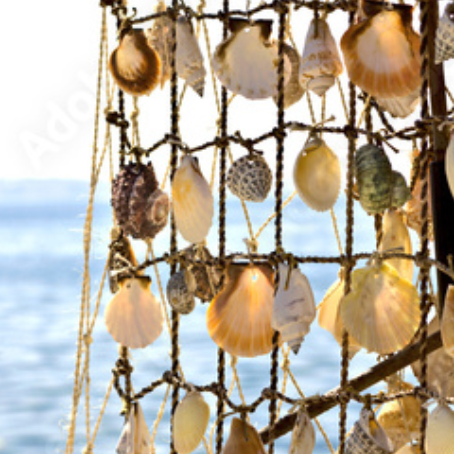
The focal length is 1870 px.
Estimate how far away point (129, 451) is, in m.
1.199
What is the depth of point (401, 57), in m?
1.040
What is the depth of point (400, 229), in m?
1.249
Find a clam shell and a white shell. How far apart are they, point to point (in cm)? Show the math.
Clam shell: at (243, 311), depth ≈ 109.2 cm
White shell: at (292, 305), depth ≈ 106.0 cm
Gap across the image ≈ 2.8 cm
Depth gap = 109.2 − 106.0 = 3.2 cm
Total distance = √(gap across the image² + depth gap²) = √(2.8² + 3.2²) = 4.3 cm
